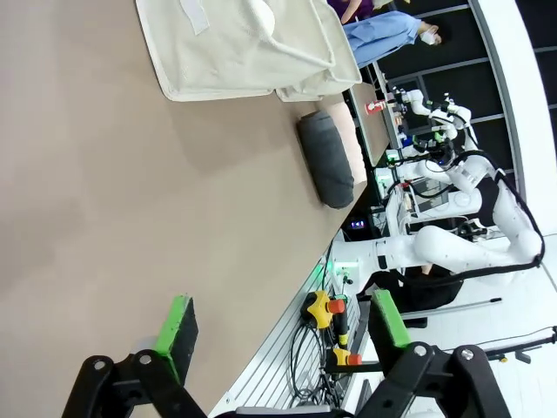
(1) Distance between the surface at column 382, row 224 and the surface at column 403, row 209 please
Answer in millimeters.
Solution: approximately 701 millimeters
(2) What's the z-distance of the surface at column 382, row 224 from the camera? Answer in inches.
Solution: approximately 89.2 inches
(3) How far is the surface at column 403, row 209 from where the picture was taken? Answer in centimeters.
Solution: approximately 282.5 centimeters
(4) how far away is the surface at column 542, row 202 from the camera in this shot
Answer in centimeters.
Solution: approximately 302.2 centimeters
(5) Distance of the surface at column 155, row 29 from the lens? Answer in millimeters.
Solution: approximately 298 millimeters
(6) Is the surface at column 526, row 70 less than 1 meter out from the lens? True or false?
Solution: false
